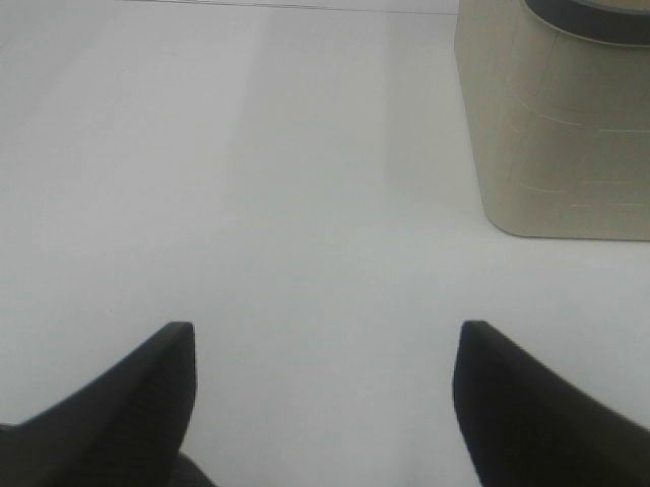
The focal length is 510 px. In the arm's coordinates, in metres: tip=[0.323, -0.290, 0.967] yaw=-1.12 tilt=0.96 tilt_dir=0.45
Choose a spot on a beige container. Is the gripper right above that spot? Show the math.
Beige container: at (554, 133)
Going straight down, the gripper lands: below the image
Gap right in the image ≈ 0.154 m
Gap up in the image ≈ 0.195 m
Image right, in the arm's axes = (cos(yaw), sin(yaw)) = (cos(-1.12), sin(-1.12)) = (0.436, -0.900)
Image up, in the arm's axes = (-sin(yaw), cos(yaw)) = (0.900, 0.436)
Move = gap right × image right + gap up × image up = 0.154 × (0.436, -0.900) + 0.195 × (0.900, 0.436) = (0.243, -0.054) m
Target = tip + move = (0.323, -0.290) + (0.243, -0.054) = (0.566, -0.344) m
Length of the move = √(0.243² + (-0.054)²) = 0.249 m
Lined up (within 0.02 m)? 0.249 ≥ 0.02, so no
